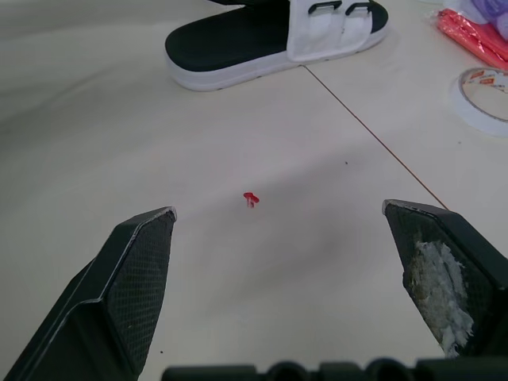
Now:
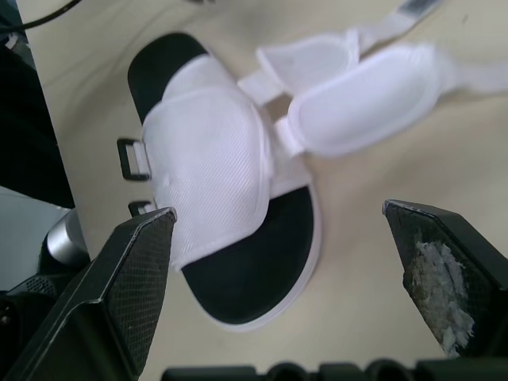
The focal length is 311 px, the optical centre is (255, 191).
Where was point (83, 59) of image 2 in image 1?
out of view
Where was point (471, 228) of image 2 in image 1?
on the gripper
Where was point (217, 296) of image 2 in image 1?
out of view
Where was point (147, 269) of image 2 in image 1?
on the gripper
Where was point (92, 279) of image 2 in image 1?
on the gripper
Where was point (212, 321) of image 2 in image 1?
out of view
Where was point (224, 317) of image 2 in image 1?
out of view
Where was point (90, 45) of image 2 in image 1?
out of view
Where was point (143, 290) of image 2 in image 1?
on the gripper
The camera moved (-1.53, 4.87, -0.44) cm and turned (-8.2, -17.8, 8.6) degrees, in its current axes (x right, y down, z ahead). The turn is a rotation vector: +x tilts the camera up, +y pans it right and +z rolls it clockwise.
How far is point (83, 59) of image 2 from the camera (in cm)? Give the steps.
In image 1: out of view, so can't triangulate
Estimated depth ≈ 34.5 cm
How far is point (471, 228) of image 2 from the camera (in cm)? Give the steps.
In image 1: it moves with the camera, so can't triangulate
Estimated depth ≈ 7.1 cm
